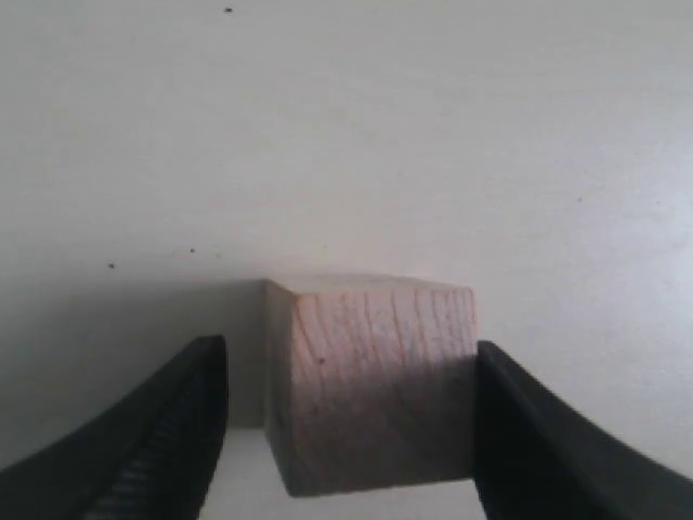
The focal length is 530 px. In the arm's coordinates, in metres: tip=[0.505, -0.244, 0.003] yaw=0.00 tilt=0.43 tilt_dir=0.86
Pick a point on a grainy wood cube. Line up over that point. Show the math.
Grainy wood cube: pixel (371, 354)
Where the gripper would land: (352, 378)
Gap right in the image ≈ -0.004 m
Gap up in the image ≈ 0.012 m
Image right, in the arm's axes = (cos(yaw), sin(yaw)) = (cos(0.00), sin(0.00)) = (1.000, 0.000)
Image up, in the arm's axes = (-sin(yaw), cos(yaw)) = (0.000, 1.000)
Move = gap right × image right + gap up × image up = -0.004 × (1.000, 0.000) + 0.012 × (0.000, 1.000) = (-0.004, 0.012) m
New position = tip + move = (0.505, -0.244) + (-0.004, 0.012) = (0.501, -0.232) m
Distance to move = √((-0.004)² + 0.012²) = 0.013 m
Lined up already (within 0.02 m)? 0.013 < 0.02, so yes
